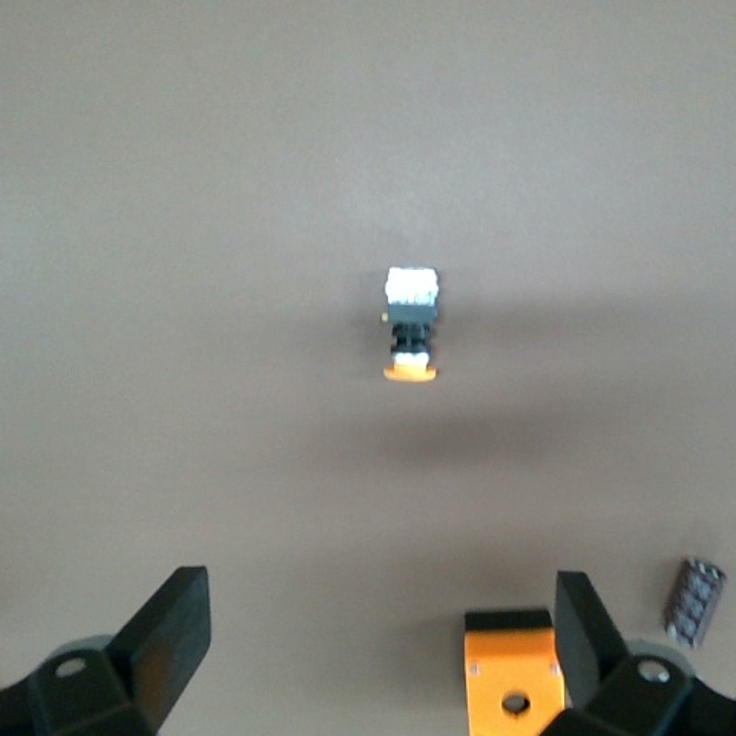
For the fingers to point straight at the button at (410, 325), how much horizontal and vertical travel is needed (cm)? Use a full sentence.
In the wrist camera view, aligning the jaws with the button at (410, 325) takes a move of 0.1 cm to the right and 6.1 cm up.
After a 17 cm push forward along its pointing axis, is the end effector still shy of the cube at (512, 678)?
Yes
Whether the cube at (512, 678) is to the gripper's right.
Yes
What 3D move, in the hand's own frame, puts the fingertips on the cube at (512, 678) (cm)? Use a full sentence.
The TCP reaches the cube at (512, 678) after a tool-frame translation of 7.6 cm to the right, 19.7 cm down and 24.9 cm forward.
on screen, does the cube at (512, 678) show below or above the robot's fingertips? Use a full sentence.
In the picture, the cube at (512, 678) is below the robot's fingertips.
